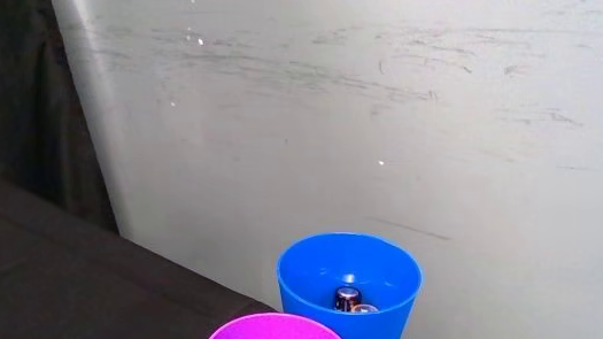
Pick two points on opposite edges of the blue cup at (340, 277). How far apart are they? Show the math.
Physical span ≈ 6.4 cm
Edge pixels: (296, 241), (403, 328)
Span in pixels = √((403 − 296)² + (328 − 241)²) = 138 px
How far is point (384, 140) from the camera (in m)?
0.607
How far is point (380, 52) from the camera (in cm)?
55.7
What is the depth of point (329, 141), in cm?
66.1
